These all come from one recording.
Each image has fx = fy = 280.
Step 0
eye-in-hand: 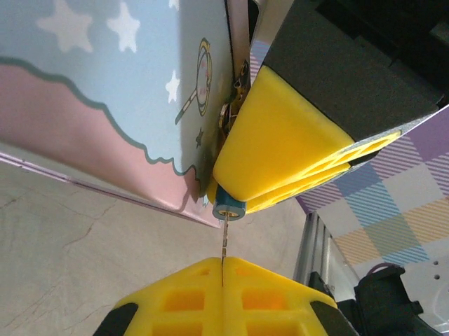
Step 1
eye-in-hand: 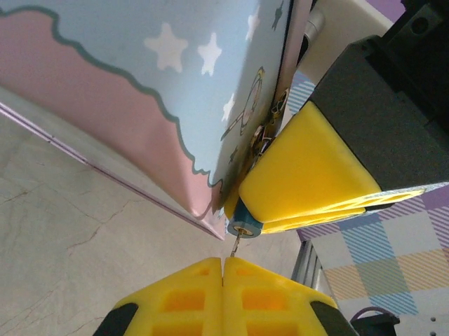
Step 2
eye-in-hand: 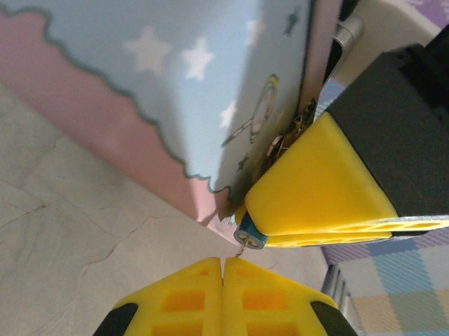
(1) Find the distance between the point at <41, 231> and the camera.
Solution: 0.161 m.
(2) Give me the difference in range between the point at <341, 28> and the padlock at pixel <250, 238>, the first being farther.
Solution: 0.028 m.
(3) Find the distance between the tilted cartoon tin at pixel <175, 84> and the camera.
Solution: 0.049 m.
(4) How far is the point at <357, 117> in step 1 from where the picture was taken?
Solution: 0.088 m.
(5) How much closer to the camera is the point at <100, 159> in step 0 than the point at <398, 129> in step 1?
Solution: 0.043 m.
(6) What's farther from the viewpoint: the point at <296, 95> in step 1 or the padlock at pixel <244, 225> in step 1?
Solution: The point at <296, 95> in step 1.
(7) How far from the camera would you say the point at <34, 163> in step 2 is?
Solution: 0.171 m.
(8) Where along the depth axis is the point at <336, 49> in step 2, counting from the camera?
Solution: 0.133 m.
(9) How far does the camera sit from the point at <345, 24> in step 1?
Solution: 0.138 m.
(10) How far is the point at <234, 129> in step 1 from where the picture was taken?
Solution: 0.080 m.
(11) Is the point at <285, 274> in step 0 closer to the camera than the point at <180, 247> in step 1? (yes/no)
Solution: No.
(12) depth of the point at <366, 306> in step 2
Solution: 0.619 m.
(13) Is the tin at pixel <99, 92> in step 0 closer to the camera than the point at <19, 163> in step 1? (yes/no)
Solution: Yes.
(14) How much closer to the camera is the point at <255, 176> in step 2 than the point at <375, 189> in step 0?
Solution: 0.512 m.
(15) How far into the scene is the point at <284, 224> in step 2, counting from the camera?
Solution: 0.085 m.
